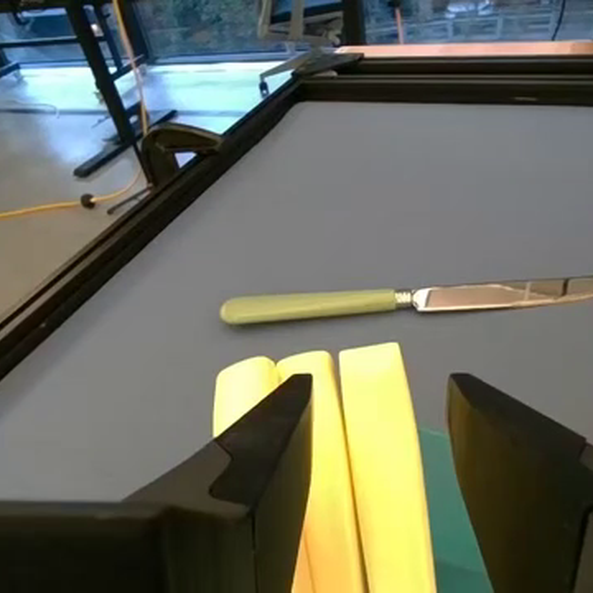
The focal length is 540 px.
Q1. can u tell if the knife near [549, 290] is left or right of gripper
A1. right

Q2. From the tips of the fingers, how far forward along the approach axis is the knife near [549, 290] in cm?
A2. 16.6 cm

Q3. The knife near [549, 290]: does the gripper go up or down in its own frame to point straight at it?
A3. down

